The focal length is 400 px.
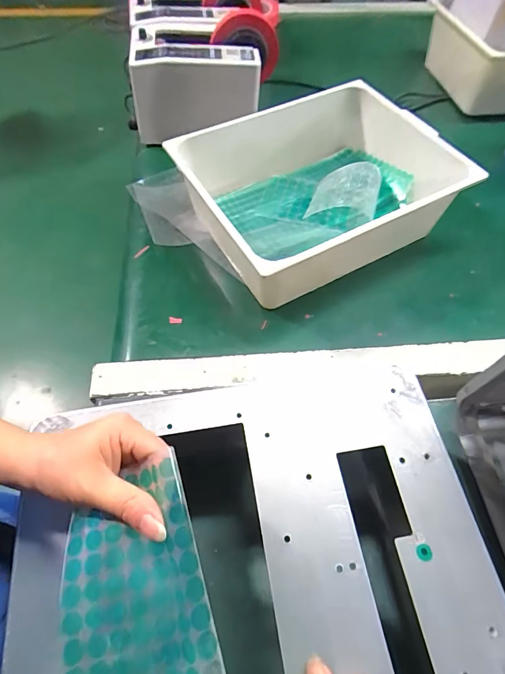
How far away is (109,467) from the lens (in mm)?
245

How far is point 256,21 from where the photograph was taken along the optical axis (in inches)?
31.12

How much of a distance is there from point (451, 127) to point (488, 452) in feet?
2.39

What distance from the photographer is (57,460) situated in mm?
242

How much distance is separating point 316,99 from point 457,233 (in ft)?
1.03

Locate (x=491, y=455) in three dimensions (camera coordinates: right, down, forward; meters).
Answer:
(0.275, 0.136, 0.455)

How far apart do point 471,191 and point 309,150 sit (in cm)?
30.7

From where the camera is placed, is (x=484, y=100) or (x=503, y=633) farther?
(x=484, y=100)

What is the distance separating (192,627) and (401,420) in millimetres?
227

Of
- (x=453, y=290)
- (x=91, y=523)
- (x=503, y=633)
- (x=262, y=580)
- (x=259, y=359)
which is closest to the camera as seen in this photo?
(x=91, y=523)

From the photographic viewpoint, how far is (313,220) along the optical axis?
0.62m

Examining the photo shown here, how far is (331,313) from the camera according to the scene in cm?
55.6

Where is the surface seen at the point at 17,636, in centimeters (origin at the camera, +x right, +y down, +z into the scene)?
(-15.8, 20.2, 26.6)

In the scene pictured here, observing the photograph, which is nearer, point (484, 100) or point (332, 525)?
point (332, 525)

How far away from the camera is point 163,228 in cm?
62.4

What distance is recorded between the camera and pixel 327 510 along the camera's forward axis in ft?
1.01

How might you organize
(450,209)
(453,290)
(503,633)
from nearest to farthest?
(503,633), (453,290), (450,209)

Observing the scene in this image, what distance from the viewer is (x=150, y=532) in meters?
0.23

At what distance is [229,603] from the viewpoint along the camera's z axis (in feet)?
1.25

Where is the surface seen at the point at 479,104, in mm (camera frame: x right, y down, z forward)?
(464, -475, 809)

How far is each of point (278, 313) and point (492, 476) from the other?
1.055 feet

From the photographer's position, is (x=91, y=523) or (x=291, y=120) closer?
(x=91, y=523)

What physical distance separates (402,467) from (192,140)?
0.53m
